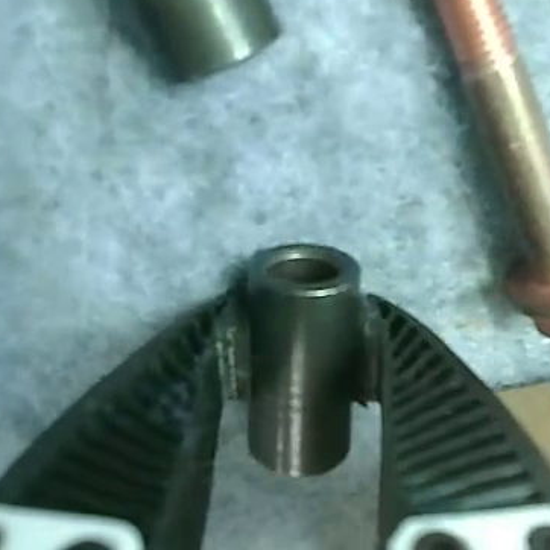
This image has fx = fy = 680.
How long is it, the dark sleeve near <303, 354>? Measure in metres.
End to end, the dark sleeve near <303, 354> spans about 0.036 m.
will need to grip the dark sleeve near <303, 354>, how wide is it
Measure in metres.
The estimated width of the dark sleeve near <303, 354> is 0.018 m.
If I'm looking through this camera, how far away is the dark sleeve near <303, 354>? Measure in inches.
In this image, the depth of the dark sleeve near <303, 354> is roughly 4.0 in.
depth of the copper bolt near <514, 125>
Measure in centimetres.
In camera coordinates, the copper bolt near <514, 125> has a depth of 9.8 cm.
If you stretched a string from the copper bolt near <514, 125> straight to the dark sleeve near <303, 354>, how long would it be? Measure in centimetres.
As the crow flies, the copper bolt near <514, 125> to the dark sleeve near <303, 354> is 4.5 cm.
